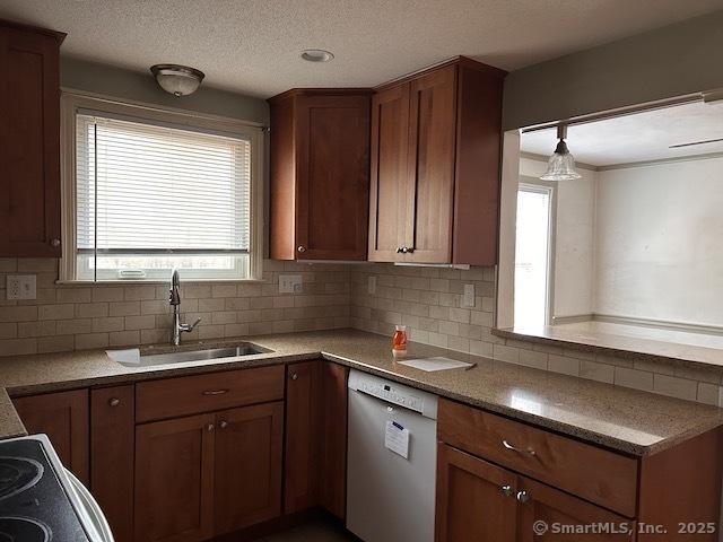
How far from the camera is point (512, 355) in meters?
2.61

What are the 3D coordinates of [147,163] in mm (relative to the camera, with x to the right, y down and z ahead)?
(-1113, -561, 2850)

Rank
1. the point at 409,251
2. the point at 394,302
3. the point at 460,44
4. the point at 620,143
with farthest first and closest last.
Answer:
the point at 620,143 > the point at 394,302 > the point at 409,251 > the point at 460,44

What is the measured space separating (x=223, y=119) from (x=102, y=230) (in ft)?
2.91

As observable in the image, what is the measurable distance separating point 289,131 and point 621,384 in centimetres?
206

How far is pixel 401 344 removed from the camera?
2703mm

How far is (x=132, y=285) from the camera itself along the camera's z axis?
279 cm

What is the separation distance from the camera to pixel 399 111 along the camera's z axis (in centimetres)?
279

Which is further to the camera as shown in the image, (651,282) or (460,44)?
(651,282)

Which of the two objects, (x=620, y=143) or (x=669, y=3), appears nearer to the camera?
(x=669, y=3)

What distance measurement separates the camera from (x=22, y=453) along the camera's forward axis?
1320 millimetres

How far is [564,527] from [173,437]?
157 cm

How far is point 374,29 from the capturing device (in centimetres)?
213

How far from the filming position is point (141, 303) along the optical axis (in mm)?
2824

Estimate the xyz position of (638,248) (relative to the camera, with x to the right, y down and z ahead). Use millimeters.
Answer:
(2498, -198, 4938)

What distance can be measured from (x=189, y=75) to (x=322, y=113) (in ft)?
2.32

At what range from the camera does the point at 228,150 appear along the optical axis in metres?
3.11

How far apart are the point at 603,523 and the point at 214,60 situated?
2.38 meters

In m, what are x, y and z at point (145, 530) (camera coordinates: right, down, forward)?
(-0.90, 1.08, 2.27)

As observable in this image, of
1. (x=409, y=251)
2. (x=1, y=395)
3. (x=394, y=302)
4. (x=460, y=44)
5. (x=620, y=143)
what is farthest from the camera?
(x=620, y=143)

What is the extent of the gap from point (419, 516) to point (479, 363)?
2.47 feet

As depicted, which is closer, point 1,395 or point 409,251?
point 1,395

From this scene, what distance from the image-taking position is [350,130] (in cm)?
299
